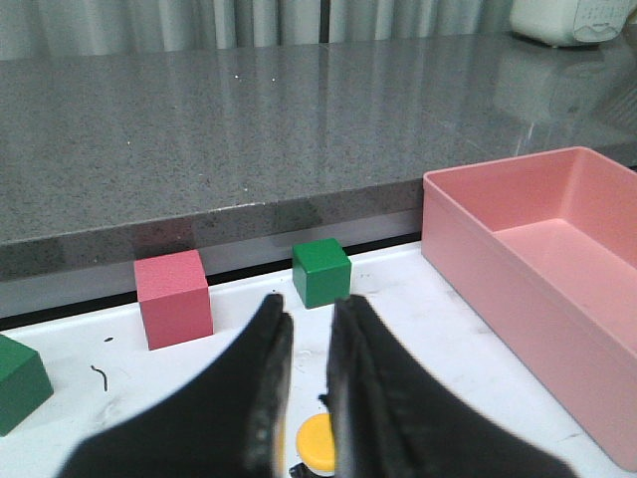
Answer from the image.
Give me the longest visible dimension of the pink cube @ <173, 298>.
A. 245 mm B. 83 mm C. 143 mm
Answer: B
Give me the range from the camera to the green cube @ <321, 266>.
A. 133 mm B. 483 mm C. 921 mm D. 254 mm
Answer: B
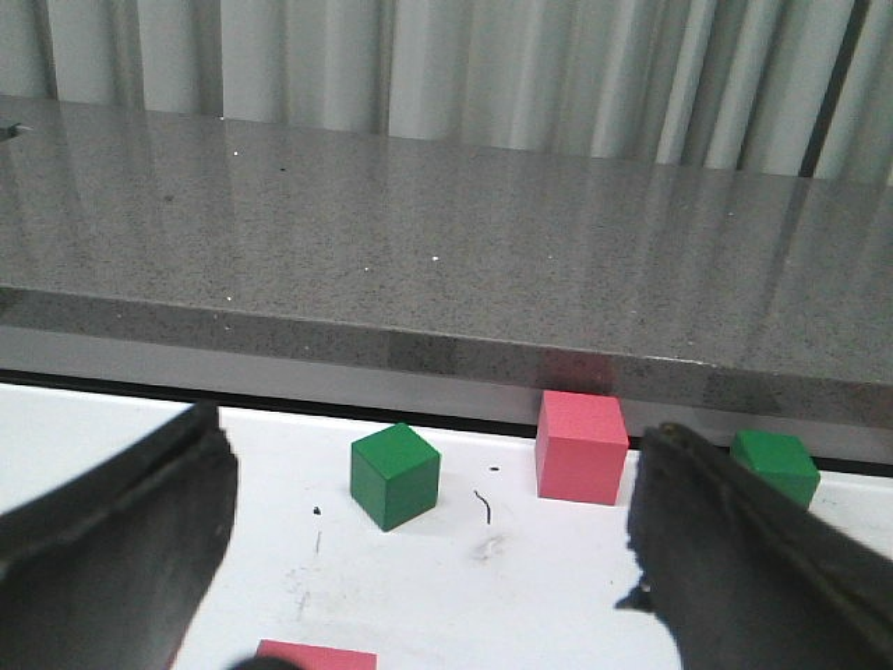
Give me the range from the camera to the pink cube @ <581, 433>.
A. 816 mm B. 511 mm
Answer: B
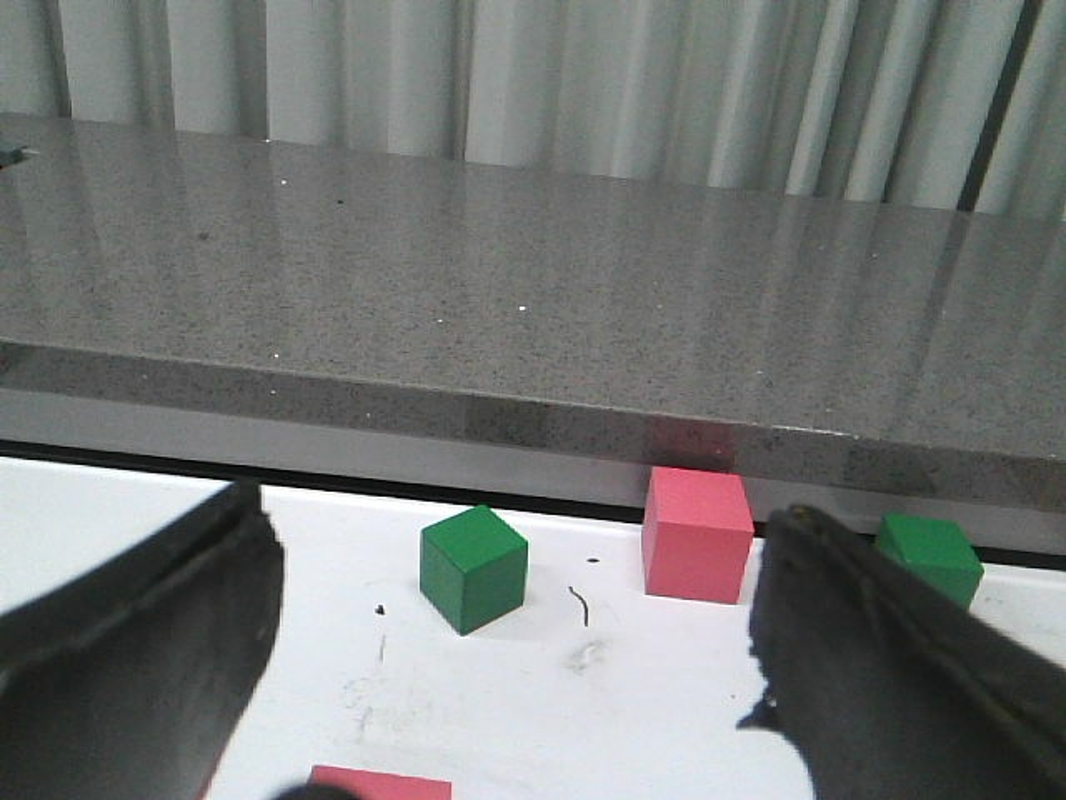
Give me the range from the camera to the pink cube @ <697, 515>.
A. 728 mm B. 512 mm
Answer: B
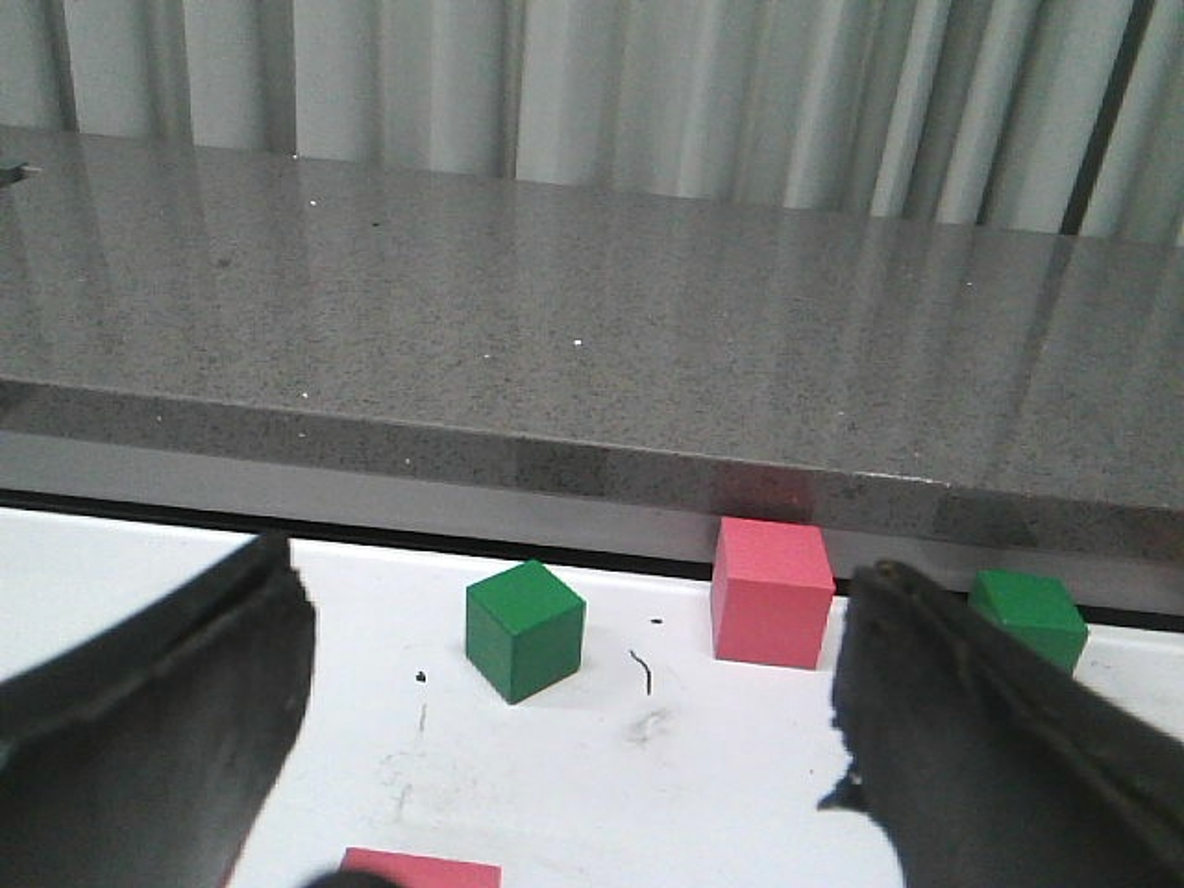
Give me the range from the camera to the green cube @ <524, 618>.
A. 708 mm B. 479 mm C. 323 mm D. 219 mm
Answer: B
